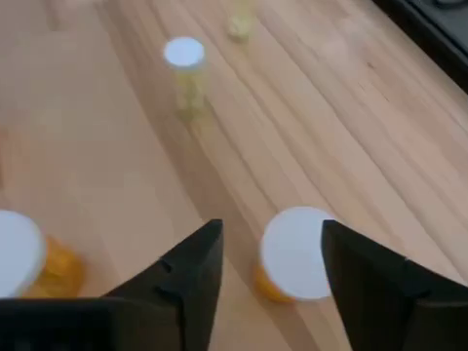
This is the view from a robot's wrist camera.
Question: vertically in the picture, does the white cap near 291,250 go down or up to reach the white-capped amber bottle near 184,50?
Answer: up

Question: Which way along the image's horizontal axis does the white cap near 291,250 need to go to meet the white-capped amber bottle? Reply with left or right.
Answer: left

